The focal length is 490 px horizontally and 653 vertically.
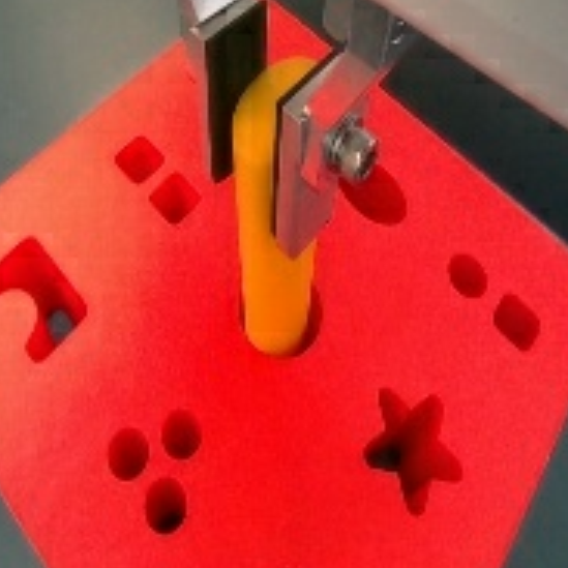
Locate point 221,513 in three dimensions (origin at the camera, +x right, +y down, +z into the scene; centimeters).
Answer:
(-2.2, 6.1, 17.0)

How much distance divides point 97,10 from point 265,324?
24.5cm

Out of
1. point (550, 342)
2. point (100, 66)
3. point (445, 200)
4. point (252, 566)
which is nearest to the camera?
point (252, 566)

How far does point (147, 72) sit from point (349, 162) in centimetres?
17.3

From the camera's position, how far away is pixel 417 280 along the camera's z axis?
0.22 meters

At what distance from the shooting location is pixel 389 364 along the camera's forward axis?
202 millimetres

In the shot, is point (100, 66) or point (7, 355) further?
point (100, 66)

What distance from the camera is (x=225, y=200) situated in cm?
22.3

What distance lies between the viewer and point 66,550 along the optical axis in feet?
0.52

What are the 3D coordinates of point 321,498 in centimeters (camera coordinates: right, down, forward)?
(1.3, 5.8, 17.7)

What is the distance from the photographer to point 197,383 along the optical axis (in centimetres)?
18.7

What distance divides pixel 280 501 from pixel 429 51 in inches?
9.02

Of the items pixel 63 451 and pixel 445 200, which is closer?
pixel 63 451

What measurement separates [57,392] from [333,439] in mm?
106

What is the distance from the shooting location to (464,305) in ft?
0.72

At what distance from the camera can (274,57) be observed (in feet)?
0.87

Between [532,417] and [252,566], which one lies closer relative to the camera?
[252,566]

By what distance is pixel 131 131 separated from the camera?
231 millimetres

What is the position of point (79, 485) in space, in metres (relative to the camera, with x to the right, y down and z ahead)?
(-0.072, 0.054, 0.165)

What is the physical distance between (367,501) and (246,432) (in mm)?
48

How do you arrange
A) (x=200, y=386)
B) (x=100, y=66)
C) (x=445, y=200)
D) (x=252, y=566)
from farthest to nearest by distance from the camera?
(x=100, y=66) > (x=445, y=200) > (x=200, y=386) > (x=252, y=566)

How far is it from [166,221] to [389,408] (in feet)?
0.37

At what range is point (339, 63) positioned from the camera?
10.9 cm
